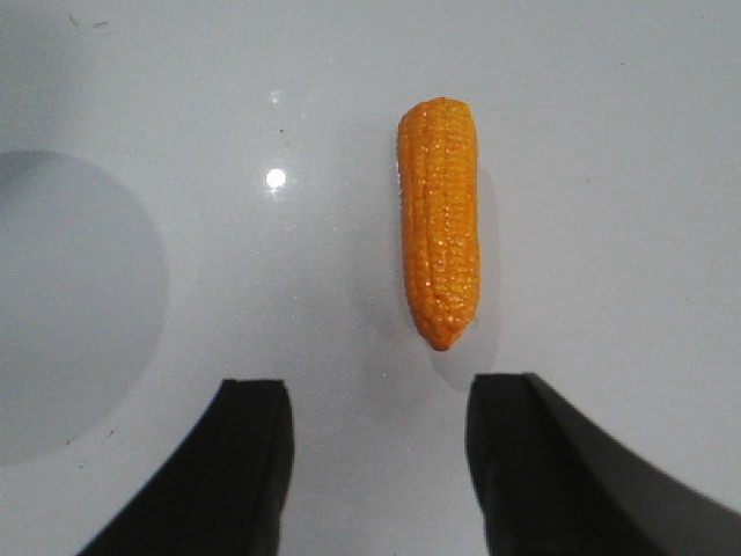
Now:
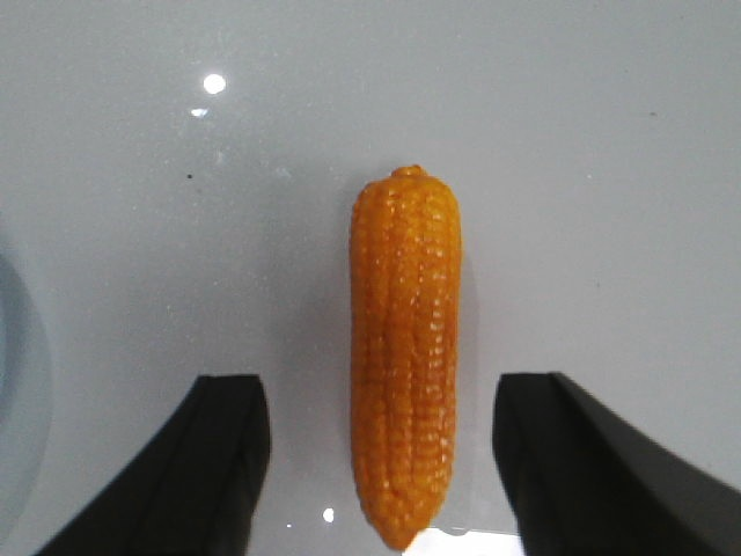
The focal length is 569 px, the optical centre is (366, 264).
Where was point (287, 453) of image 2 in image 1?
[359, 307]
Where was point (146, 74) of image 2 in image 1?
[249, 69]
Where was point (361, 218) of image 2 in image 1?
[403, 127]
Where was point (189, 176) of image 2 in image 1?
[280, 130]
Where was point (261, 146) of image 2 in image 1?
[330, 107]
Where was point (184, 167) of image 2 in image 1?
[277, 125]
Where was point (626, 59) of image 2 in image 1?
[595, 29]
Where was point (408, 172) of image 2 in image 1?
[435, 100]
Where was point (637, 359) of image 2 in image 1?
[622, 228]
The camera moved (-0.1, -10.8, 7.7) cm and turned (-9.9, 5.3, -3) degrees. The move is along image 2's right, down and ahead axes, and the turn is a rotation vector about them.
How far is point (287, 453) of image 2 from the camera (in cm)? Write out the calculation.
Same point in image 1: (359, 307)
Lens distortion: small
With the camera's turn undone = (359, 307) rotated by (9.9, -5.3, 3) degrees = (306, 207)
Disparity in y = 207 - 453 = -246 px
Pixels from centre = 207 - 264 = -57 px
Depth = (focal length · move down - pixels from centre · move ahead) / disparity = (569 · (-10.8) - (-57) · 7.7) / (-246) = (-6145.2 - (-438.9)) / (-246) = -5706.3 / (-246) = 23.2 cm
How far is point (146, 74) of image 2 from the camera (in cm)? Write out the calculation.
Same point in image 1: (249, 69)
Lens distortion: small
With the camera's turn undone = (249, 69) rotated by (9.9, -5.3, 3) degrees = (195, -64)
Disparity in y = -64 - 74 = -138 px
Pixels from centre = -64 - 264 = -328 px
Depth = (focal length · move down - pixels from centre · move ahead) / disparity = (569 · (-10.8) - (-328) · 7.7) / (-138) = (-6145.2 - (-2525.6)) / (-138) = -3619.6 / (-138) = 26.2 cm
